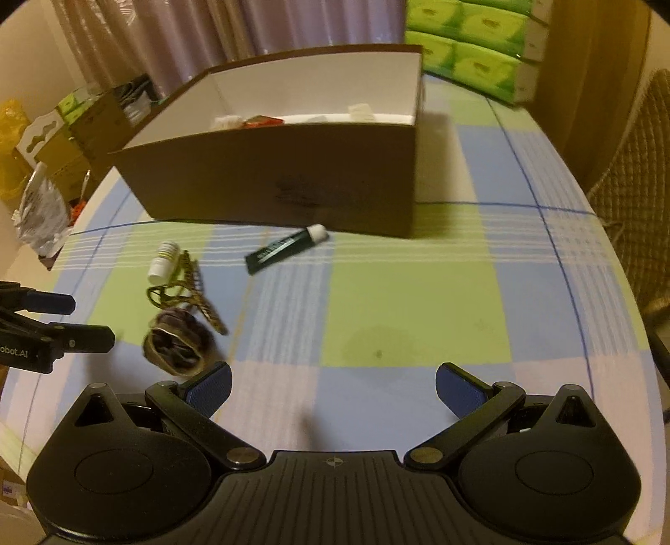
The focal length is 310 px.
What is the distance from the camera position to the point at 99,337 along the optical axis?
0.544ft

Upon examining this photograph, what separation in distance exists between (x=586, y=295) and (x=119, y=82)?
85.96 inches

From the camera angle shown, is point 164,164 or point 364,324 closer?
point 364,324

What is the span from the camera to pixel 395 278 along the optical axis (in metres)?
0.267

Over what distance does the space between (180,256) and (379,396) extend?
0.260 m

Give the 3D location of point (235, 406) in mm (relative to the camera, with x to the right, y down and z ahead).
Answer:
(-76, 90, 223)

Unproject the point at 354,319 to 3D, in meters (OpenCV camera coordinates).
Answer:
(0.016, 0.023, 0.251)

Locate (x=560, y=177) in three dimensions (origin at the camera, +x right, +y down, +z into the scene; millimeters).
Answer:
(292, -146, 306)

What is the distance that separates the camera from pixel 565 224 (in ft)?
0.881

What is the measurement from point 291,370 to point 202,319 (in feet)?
0.341

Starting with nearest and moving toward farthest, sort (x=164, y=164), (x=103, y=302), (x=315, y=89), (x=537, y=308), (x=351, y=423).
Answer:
(x=351, y=423), (x=537, y=308), (x=164, y=164), (x=103, y=302), (x=315, y=89)

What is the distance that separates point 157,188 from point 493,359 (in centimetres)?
38.0

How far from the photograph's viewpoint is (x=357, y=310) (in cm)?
25.5

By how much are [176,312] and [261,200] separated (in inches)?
5.28

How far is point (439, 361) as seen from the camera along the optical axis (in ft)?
0.723

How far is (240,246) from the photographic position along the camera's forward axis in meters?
0.318

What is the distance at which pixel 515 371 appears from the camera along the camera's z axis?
20.4cm

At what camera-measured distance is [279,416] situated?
215 millimetres

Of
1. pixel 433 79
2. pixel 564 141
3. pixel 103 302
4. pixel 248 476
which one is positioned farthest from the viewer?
pixel 564 141

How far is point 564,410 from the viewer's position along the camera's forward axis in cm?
6.6

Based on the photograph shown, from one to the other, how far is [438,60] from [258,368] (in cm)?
59.5

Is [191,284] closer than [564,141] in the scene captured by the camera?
Yes

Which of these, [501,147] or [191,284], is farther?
[501,147]
